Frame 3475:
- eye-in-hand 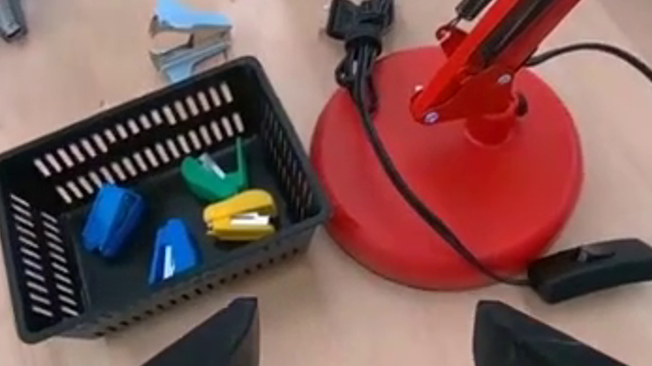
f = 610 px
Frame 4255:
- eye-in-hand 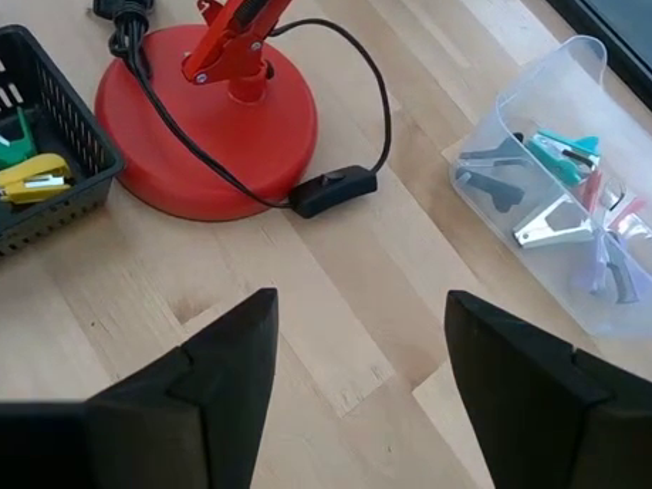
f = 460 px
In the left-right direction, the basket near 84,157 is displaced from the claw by 6.2 inches left.
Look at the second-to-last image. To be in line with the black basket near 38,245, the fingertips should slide 6.3 inches left.
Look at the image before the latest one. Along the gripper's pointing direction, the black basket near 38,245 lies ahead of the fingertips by 8.1 inches.
